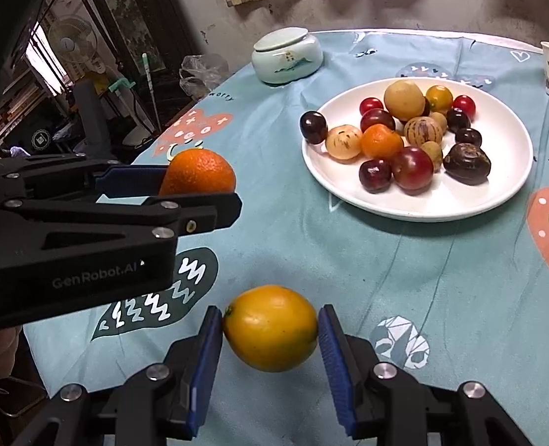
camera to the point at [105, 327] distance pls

The point at [105, 327] has a depth from the camera of 28.3 centimeters.

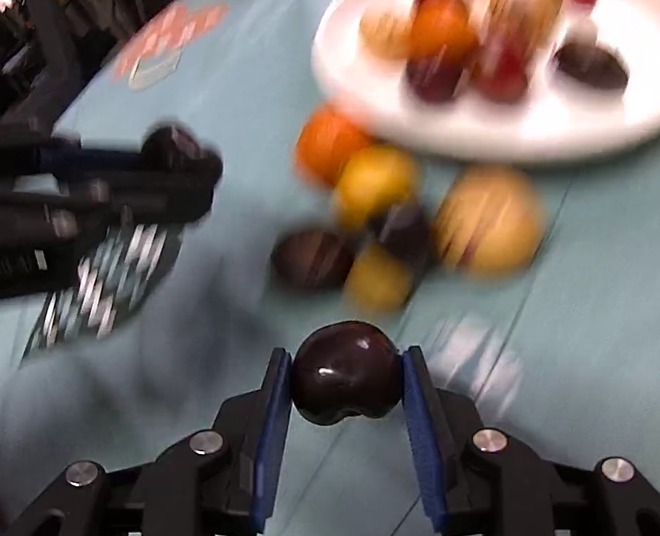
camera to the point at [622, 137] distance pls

The point at [622, 137] has a depth from the camera of 15.0 centimeters.

